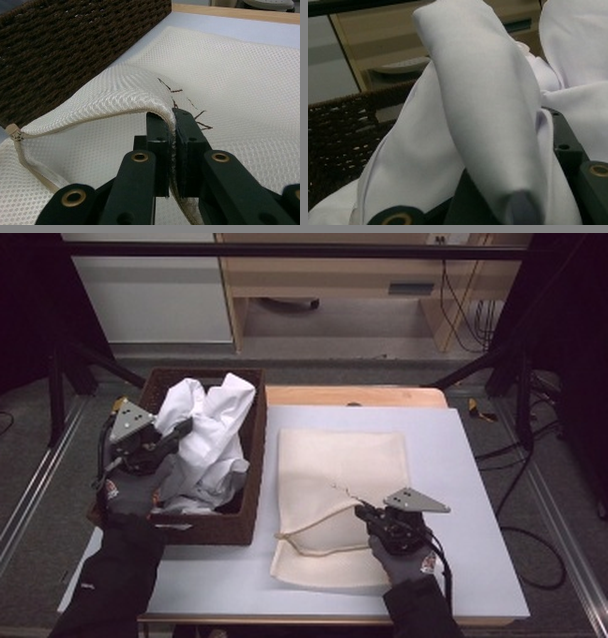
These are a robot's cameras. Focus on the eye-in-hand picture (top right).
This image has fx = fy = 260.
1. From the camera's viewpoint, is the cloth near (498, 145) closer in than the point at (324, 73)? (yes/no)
Yes
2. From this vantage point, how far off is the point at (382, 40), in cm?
About 132.0 centimeters
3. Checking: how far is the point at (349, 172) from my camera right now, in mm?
About 377 millimeters
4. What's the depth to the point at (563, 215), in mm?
About 62 millimeters
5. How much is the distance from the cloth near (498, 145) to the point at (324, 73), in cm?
About 136.3 centimeters
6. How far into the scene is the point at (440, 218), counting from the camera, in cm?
About 7.2 centimeters
